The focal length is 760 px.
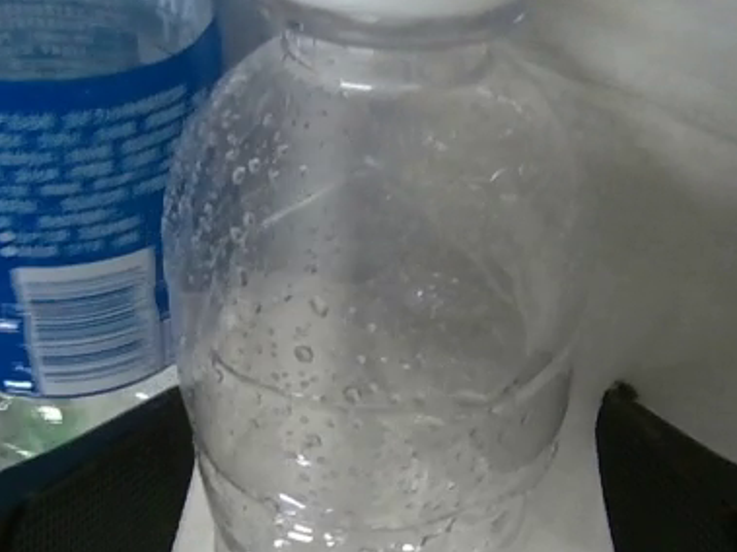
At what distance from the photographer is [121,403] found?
0.153m

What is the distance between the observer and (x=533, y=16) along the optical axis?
4.59 inches

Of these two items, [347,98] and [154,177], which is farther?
[154,177]

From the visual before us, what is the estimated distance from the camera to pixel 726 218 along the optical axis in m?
0.115

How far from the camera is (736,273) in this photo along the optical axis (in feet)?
0.390

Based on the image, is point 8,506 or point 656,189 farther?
point 656,189

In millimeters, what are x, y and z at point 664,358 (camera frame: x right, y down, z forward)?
(54, 15, 135)

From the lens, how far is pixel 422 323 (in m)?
0.106

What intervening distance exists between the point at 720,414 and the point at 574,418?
31 millimetres

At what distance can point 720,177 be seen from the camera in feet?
0.369

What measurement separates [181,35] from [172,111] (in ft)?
0.044

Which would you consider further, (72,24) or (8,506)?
(72,24)

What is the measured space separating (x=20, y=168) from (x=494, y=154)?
0.072 meters

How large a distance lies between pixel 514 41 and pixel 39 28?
0.072 metres

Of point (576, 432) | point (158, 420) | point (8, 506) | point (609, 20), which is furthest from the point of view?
point (576, 432)

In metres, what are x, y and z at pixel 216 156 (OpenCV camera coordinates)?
(-0.021, -0.017, 0.112)

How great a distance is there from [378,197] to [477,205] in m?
0.015

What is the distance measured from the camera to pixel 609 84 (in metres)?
0.115

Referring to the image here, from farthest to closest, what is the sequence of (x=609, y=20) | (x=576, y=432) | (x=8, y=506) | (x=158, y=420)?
1. (x=576, y=432)
2. (x=158, y=420)
3. (x=609, y=20)
4. (x=8, y=506)

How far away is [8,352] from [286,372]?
61 mm

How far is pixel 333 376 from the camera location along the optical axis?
0.108 meters

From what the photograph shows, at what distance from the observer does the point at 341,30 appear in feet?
0.311

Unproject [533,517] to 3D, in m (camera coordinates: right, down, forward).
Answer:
(0.040, 0.059, 0.181)
